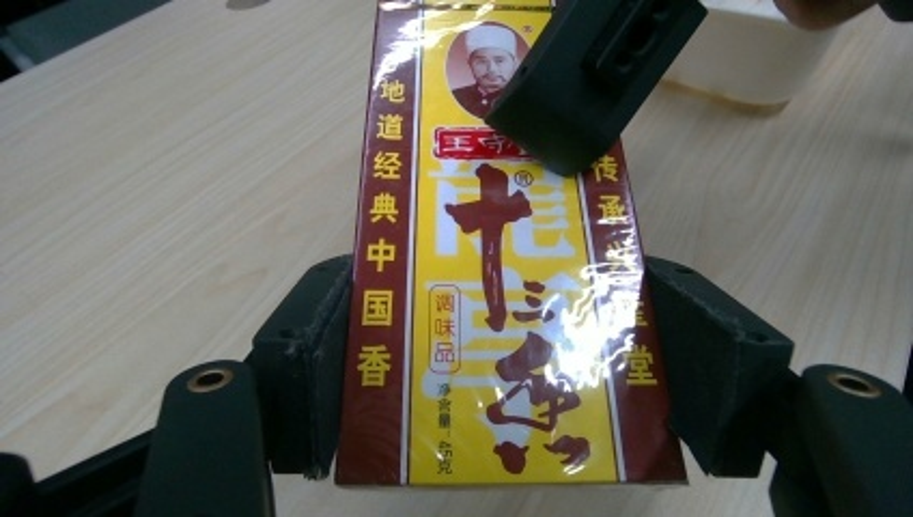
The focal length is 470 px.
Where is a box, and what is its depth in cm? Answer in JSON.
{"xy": [504, 393], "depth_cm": 7.4}
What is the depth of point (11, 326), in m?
0.219
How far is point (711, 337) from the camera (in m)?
0.068
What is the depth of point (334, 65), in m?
0.335
